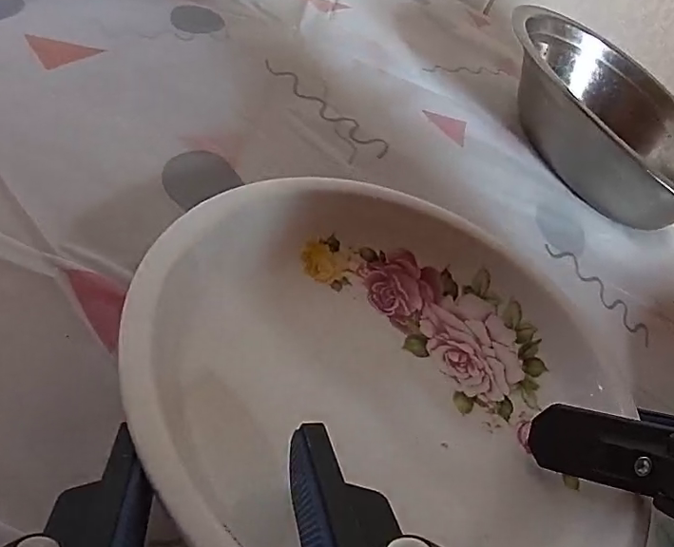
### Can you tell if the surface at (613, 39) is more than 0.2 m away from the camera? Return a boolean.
true

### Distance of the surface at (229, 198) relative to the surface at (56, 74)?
0.111 m

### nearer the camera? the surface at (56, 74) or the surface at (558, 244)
the surface at (56, 74)

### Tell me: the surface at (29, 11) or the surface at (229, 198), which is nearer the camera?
the surface at (229, 198)

